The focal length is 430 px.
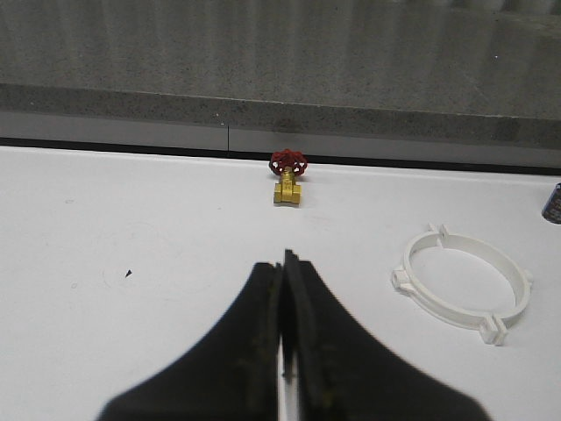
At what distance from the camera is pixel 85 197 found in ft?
1.779

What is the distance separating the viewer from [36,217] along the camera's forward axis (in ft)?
1.663

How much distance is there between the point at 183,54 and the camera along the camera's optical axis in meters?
0.690

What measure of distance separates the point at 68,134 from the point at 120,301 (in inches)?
12.18

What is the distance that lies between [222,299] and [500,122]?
44.2 cm

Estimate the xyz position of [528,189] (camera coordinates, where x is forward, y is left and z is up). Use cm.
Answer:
(62.4, -35.6, 0.3)

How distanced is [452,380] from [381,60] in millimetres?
518

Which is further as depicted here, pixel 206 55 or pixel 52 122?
pixel 206 55

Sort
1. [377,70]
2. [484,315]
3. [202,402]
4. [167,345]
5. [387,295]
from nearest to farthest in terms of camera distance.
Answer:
[202,402] < [167,345] < [484,315] < [387,295] < [377,70]

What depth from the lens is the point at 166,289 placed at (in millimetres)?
436

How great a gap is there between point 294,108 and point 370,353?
52.7 centimetres

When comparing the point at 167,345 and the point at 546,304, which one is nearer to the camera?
the point at 167,345

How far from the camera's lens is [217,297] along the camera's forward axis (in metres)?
0.432

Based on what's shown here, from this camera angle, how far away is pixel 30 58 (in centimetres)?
63.2

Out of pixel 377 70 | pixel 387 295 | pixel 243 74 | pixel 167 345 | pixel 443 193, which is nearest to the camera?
pixel 167 345

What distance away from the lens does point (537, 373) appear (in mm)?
389

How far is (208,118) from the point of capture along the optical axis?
1.955ft

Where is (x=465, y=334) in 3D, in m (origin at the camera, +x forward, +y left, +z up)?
(0.418, -0.178, -0.138)

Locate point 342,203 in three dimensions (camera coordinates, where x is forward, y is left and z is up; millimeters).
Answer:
(569, -81, -17)

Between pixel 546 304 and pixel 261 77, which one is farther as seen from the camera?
pixel 261 77

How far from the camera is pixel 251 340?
80 mm

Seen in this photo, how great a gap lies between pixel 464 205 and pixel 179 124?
406mm

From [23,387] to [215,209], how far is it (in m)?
0.268
